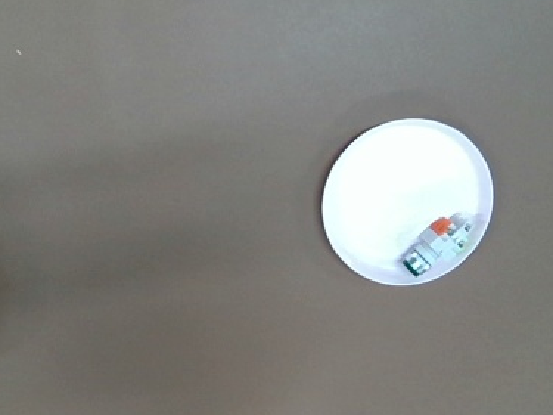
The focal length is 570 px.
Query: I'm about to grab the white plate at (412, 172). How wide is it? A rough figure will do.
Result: 19cm
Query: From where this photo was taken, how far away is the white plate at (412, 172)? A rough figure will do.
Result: 62cm
